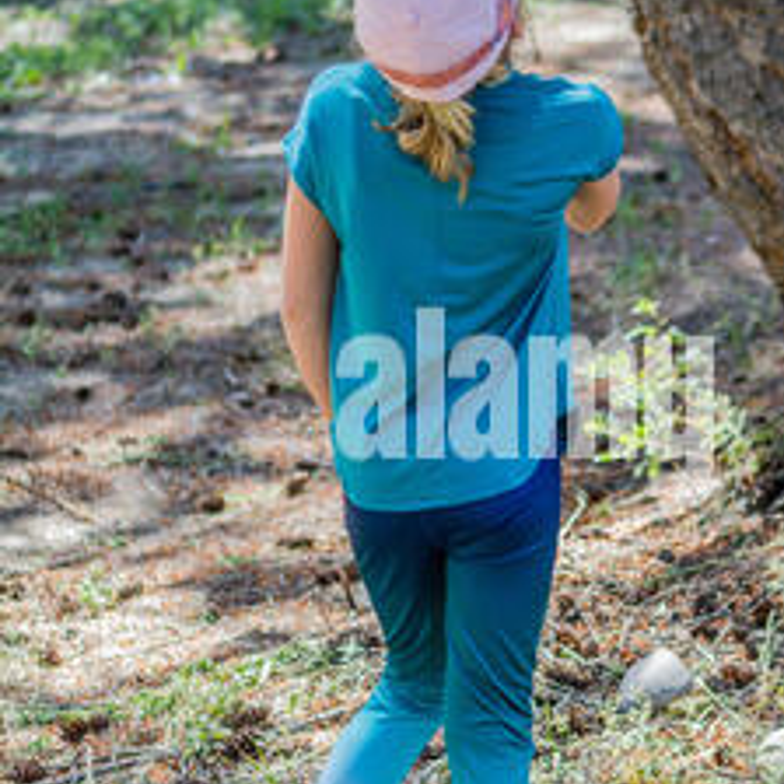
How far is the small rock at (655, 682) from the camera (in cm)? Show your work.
Opposite edges: (620, 684), (691, 684)
Real span ≈ 14.3 cm
Span in the image = 691 - 620 = 71 px
Focal length ≈ 1880 px
Depth = focal length × real span / span in the image = 1880 × 14.3 / 71 = 378.6 cm
